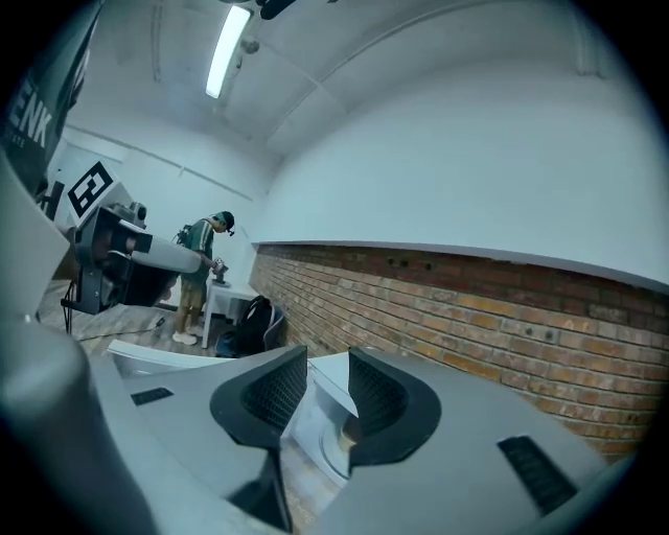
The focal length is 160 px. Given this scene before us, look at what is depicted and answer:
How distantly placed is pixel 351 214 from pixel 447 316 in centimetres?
72.6

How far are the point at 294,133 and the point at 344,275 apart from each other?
2411 mm

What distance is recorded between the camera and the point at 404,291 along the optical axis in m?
0.708

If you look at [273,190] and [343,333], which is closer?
[343,333]

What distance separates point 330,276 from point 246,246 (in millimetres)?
1989

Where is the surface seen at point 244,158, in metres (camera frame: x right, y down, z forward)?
(-1.481, -1.844, 2.150)

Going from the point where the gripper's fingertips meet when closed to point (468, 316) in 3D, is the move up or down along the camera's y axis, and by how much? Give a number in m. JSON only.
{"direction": "down", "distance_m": 0.136}

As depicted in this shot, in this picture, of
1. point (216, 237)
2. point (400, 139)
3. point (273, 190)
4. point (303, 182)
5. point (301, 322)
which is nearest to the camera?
point (400, 139)

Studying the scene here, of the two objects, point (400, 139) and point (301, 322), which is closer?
point (400, 139)

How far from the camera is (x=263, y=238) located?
1.948 meters

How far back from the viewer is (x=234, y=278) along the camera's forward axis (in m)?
2.344

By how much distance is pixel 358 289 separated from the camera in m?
0.899

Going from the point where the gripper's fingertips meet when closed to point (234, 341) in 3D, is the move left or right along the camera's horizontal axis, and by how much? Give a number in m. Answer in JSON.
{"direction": "left", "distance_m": 0.795}

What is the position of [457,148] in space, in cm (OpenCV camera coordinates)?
(59.6, -56.4, 52.5)

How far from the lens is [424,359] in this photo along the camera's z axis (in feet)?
1.793

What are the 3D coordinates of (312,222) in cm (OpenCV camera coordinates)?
(-15.7, -35.8, 121.1)

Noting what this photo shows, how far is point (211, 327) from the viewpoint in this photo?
197.8 centimetres

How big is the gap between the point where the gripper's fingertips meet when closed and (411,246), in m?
0.645

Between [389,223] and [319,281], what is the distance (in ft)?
2.169

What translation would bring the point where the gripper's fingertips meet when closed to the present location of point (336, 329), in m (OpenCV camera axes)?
(0.032, 0.329, 0.821)

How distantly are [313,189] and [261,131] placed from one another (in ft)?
6.474

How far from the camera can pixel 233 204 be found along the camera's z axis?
2191 millimetres

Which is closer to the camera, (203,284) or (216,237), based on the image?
(203,284)

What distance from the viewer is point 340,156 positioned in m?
1.209

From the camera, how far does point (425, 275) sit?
2.143 ft

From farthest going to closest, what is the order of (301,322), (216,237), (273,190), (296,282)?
1. (273,190)
2. (216,237)
3. (296,282)
4. (301,322)

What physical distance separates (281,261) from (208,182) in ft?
5.922
